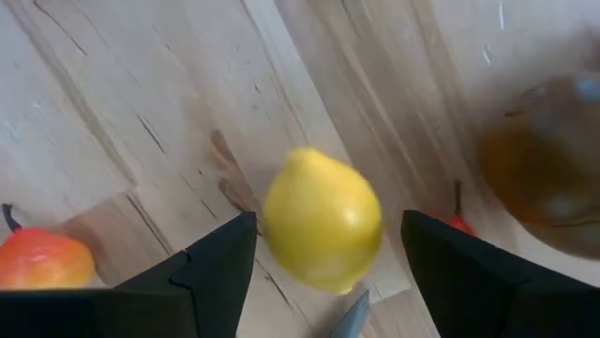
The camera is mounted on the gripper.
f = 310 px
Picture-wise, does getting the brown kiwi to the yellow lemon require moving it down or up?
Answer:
down
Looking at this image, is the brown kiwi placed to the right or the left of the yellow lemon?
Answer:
right
